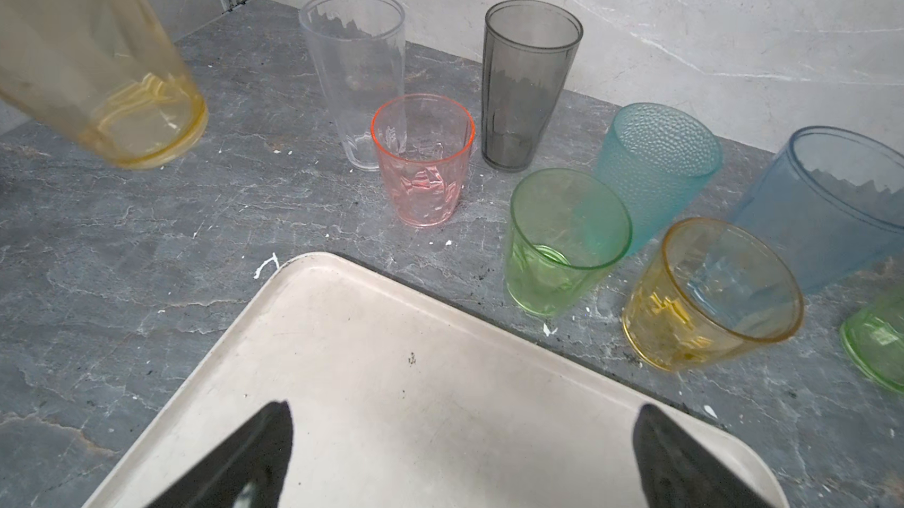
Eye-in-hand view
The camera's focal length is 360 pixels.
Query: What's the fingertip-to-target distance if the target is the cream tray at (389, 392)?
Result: 17.7 centimetres.
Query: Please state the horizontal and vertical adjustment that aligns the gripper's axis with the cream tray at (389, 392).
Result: Left 5.6 centimetres, then down 12.8 centimetres.
